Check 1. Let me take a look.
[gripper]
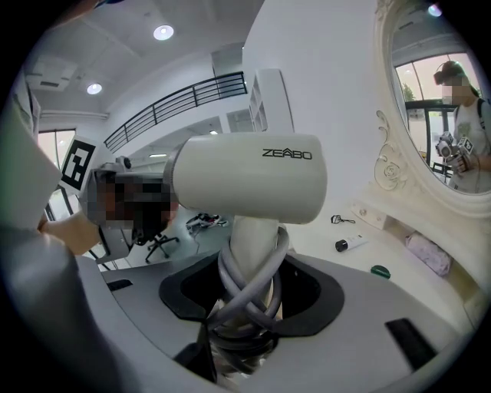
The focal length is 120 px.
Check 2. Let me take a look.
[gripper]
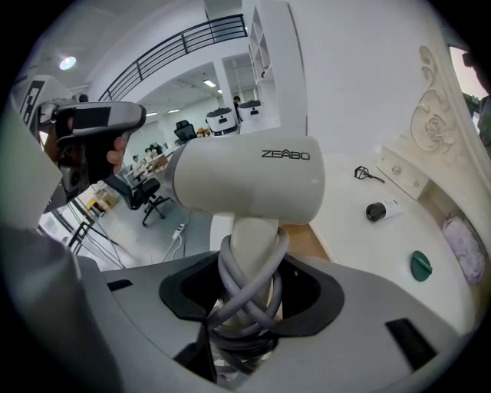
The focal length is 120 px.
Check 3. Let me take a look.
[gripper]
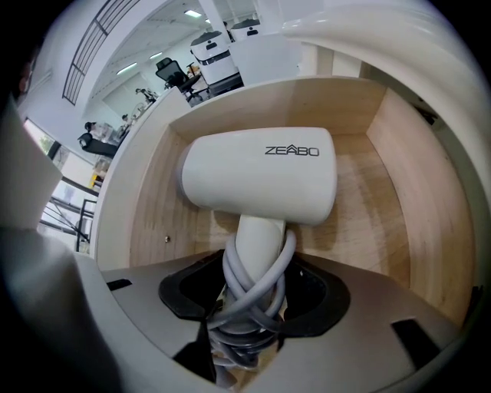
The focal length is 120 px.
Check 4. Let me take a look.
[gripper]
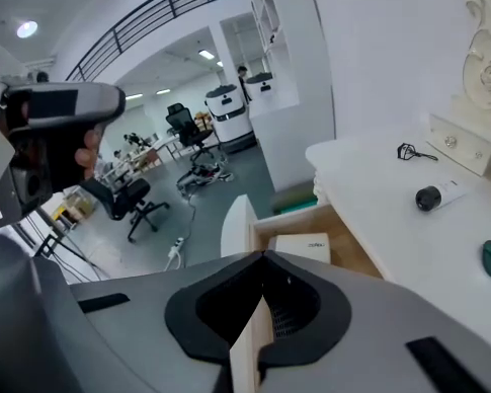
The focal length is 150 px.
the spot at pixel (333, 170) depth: 11.1 inches
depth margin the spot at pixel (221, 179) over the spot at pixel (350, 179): 67.6 inches
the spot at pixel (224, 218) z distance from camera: 56.5 inches
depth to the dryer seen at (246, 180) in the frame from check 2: 2.9 inches
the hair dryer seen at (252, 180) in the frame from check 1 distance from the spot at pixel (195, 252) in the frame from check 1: 69.2 inches
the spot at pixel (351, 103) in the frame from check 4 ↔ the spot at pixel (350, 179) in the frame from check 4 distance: 28.6 inches
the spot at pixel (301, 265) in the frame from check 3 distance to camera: 2.6 inches
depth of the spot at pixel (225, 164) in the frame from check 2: 2.9 inches
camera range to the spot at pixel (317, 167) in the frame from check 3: 2.4 inches
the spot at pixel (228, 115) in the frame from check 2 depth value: 75.3 inches
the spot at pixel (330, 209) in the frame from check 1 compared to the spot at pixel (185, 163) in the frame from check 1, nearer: the spot at pixel (185, 163) in the frame from check 1
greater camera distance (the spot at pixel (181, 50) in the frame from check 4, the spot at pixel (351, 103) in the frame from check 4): the spot at pixel (181, 50) in the frame from check 4
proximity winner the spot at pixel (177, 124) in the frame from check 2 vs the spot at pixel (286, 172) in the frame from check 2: the spot at pixel (286, 172) in the frame from check 2
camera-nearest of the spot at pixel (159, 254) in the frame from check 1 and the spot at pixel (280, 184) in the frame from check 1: the spot at pixel (280, 184) in the frame from check 1
